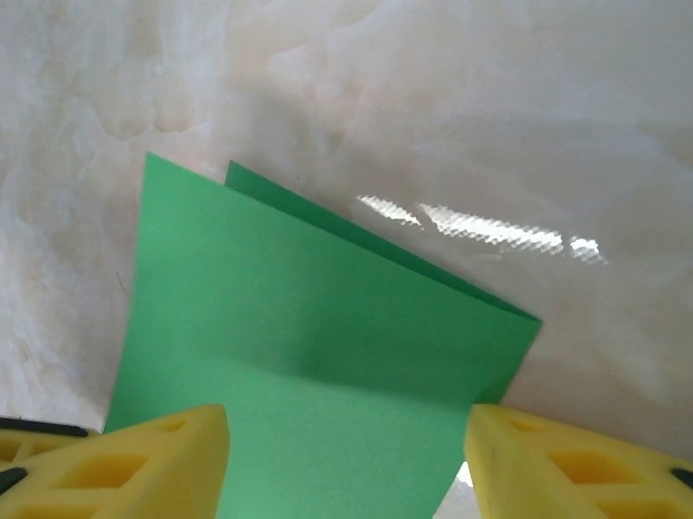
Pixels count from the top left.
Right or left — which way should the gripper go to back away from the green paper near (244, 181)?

Right.

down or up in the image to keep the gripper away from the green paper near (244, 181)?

Down.

